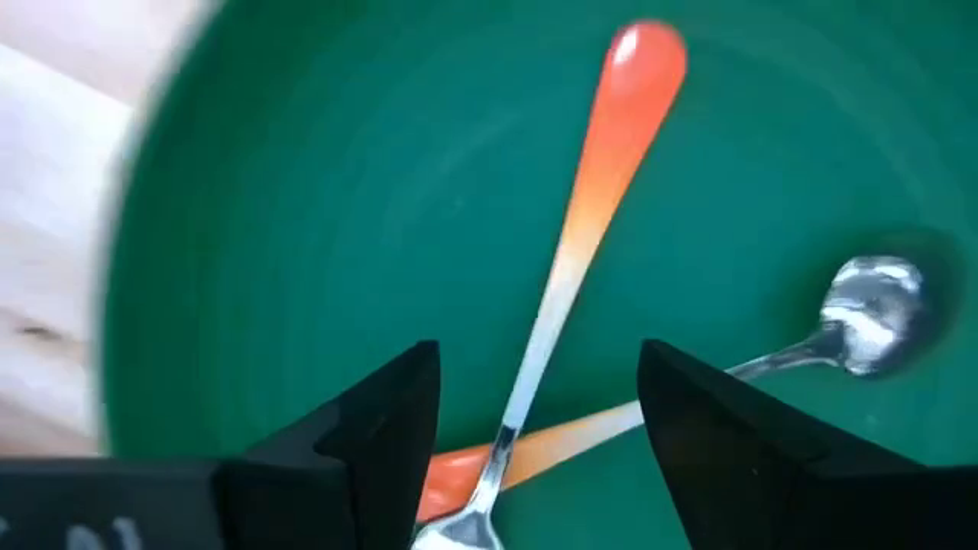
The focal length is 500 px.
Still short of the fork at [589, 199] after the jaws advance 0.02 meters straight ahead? Yes
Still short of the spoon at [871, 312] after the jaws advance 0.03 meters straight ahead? No
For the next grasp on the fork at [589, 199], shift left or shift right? Right
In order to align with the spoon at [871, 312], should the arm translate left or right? Right
